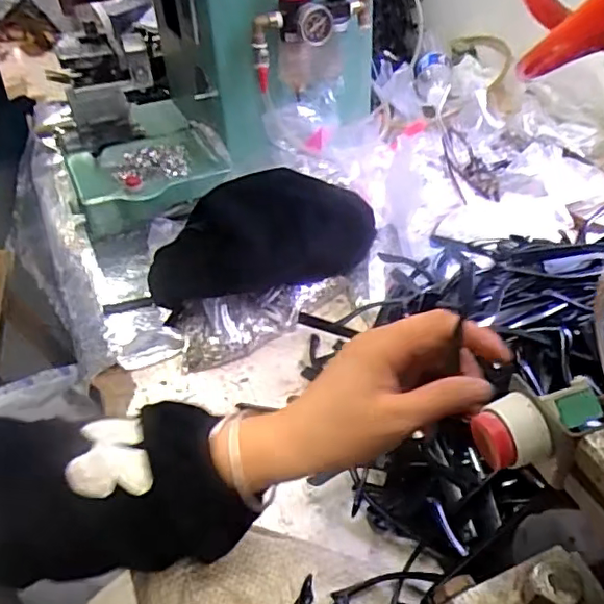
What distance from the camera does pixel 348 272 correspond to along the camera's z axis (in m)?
0.74

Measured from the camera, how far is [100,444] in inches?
15.26

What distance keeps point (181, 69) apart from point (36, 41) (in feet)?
1.76

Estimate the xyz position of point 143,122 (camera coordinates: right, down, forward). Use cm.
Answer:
(-27.4, -31.0, 104.1)

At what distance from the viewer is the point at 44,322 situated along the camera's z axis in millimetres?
1292

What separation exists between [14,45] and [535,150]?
134.4cm

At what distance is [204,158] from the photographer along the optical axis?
2.966 ft

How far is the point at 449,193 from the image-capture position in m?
0.86

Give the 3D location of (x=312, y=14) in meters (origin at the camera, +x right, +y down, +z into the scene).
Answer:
(0.014, -0.361, 0.756)

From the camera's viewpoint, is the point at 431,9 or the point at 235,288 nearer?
the point at 235,288

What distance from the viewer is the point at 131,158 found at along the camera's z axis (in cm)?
88.8

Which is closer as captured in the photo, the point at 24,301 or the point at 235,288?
the point at 235,288

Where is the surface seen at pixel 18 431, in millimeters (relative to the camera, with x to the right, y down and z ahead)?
(-190, 87, 403)

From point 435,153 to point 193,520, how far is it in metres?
0.78

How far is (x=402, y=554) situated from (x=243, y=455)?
0.20 meters

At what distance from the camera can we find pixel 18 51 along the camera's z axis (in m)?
1.48

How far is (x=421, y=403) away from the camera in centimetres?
35.6

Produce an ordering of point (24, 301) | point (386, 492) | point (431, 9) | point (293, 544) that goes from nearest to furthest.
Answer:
point (293, 544) < point (386, 492) < point (24, 301) < point (431, 9)

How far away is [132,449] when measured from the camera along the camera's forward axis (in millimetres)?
384

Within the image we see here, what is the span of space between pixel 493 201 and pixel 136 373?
533 millimetres

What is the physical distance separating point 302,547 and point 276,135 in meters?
0.59

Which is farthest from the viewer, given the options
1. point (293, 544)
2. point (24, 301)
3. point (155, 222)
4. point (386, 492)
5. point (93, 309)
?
point (24, 301)

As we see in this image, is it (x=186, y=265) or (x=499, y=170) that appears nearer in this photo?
(x=186, y=265)
